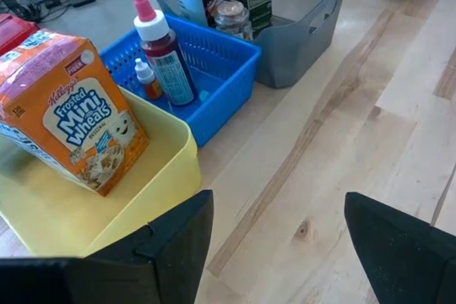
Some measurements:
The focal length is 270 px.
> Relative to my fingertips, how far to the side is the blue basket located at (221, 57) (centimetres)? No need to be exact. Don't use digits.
left: five centimetres
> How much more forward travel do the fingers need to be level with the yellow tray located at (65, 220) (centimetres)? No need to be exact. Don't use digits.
eleven centimetres
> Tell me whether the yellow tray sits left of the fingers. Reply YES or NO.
YES
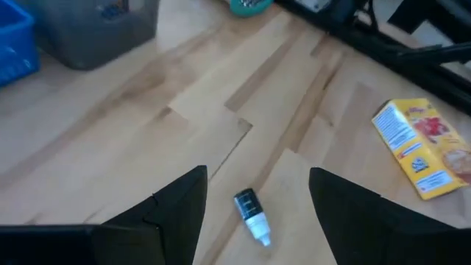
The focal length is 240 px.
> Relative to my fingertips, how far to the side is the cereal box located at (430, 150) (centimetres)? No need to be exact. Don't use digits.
right: twenty-one centimetres
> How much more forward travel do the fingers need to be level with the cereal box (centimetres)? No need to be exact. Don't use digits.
fifteen centimetres
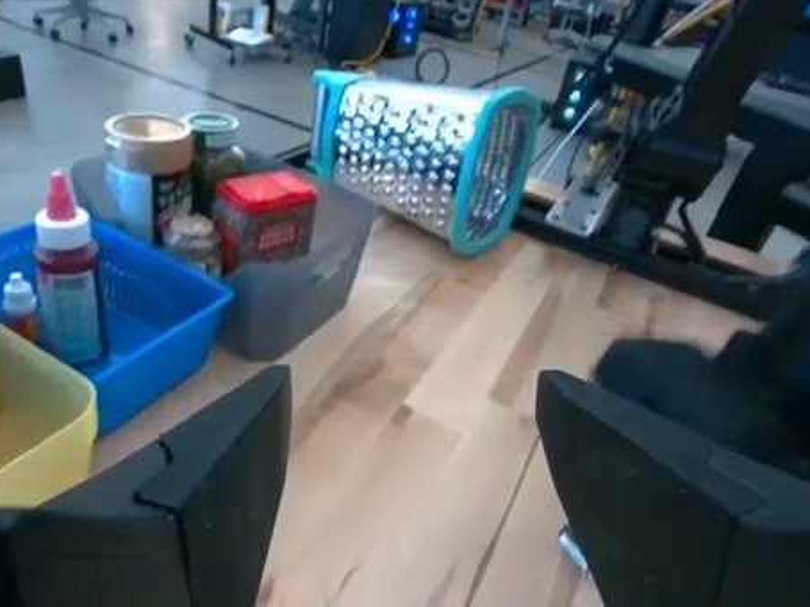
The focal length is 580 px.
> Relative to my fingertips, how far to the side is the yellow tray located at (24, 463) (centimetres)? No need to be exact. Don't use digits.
left: fourteen centimetres
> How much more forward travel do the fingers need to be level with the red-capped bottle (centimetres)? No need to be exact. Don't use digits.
twenty-one centimetres
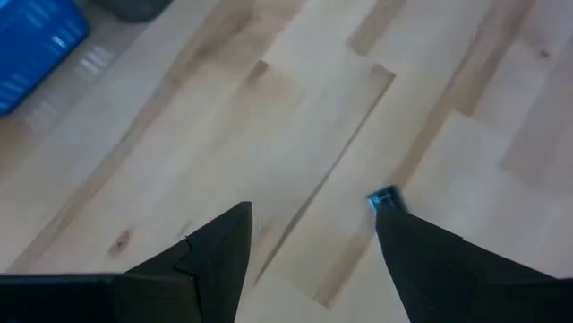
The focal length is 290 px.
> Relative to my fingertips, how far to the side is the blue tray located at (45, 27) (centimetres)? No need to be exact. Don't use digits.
left: seventeen centimetres
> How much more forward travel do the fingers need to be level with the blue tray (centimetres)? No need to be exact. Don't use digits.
eleven centimetres
